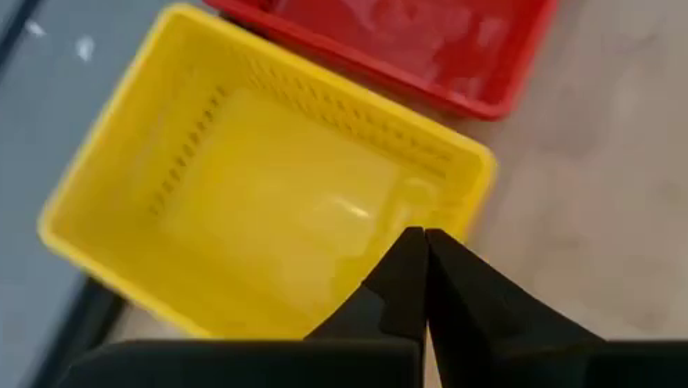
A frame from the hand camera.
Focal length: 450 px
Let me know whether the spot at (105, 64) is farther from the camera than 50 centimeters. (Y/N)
Y
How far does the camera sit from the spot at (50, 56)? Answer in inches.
I'd estimate 35.0 inches.
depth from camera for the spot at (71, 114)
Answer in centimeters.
Close to 86.1 centimeters.
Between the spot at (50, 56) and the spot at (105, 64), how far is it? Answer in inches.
About 4.8 inches apart.
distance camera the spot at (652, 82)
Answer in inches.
Estimated at 8.5 inches.
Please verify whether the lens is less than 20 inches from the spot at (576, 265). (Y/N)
Y
